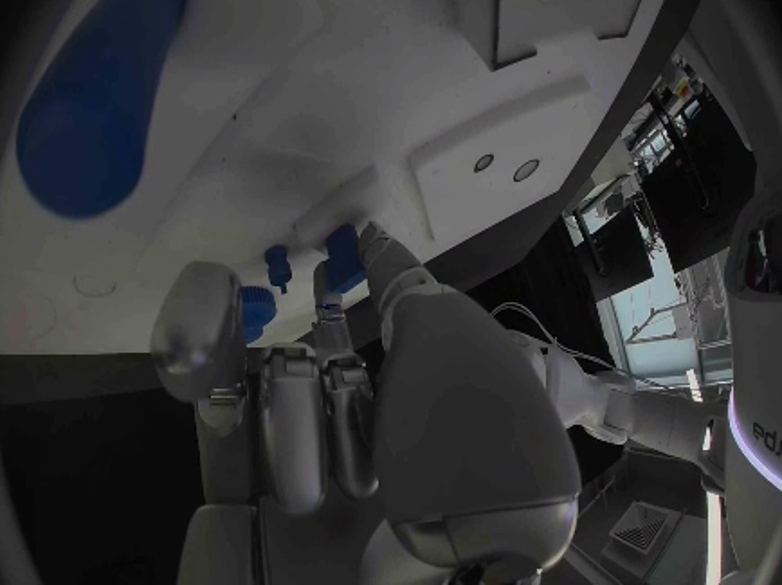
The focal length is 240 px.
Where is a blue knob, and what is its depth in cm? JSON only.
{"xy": [258, 303], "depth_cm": 15.5}
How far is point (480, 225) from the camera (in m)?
0.222
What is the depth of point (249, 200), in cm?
8.9
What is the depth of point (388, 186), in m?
0.121
